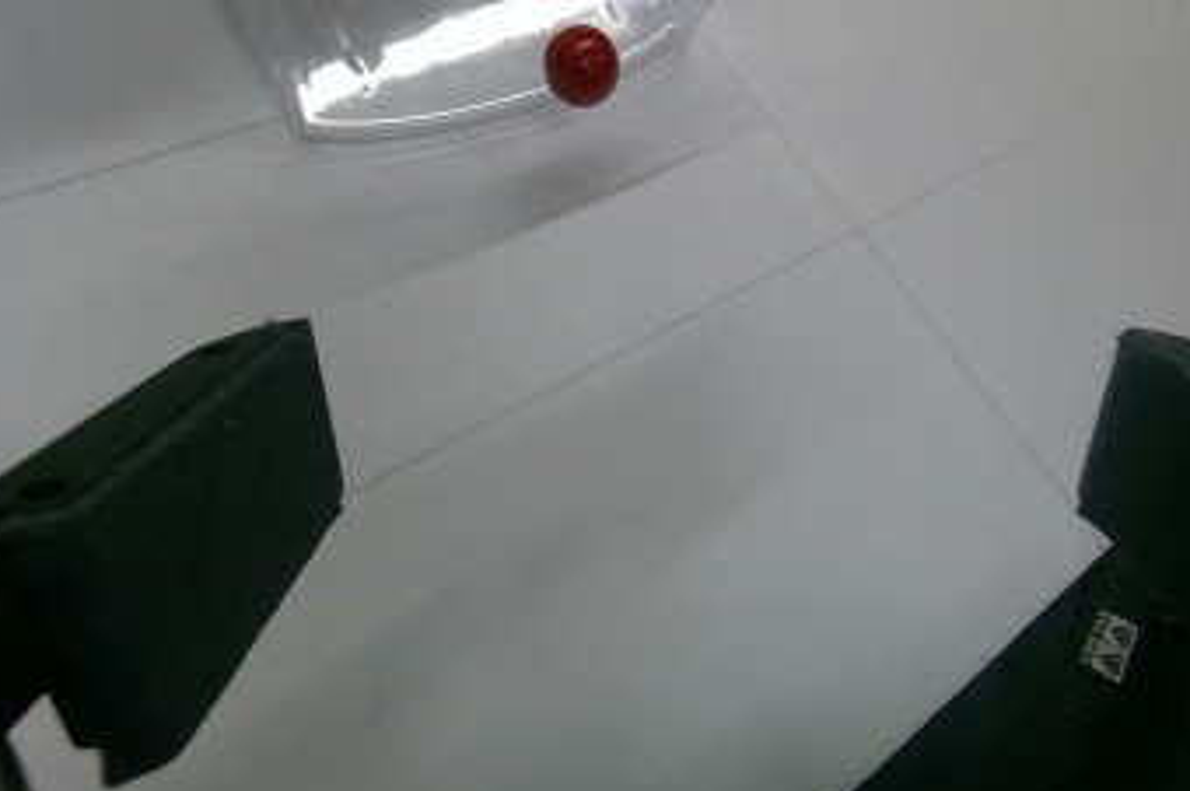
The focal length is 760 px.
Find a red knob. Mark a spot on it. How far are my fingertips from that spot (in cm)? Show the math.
Where the fingertips would meet: at (691, 387), depth ~ 10.8 cm
Red knob: at (582, 61), depth ~ 16.7 cm
Ahead = object depth - fingertip depth = 16.7 - 10.8 = 5.9 cm
Right of the fingertips ~ -2.1 cm
Down from the fingertips ~ -7.4 cm
Total distance = sqrt(ahead**2 + right**2 + down**2) = sqrt(5.9**2 + (-2.1)**2 + (-7.4)**2) = 9.7 cm
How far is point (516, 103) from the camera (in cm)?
20.1
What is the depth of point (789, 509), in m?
0.18
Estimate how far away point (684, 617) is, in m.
0.16
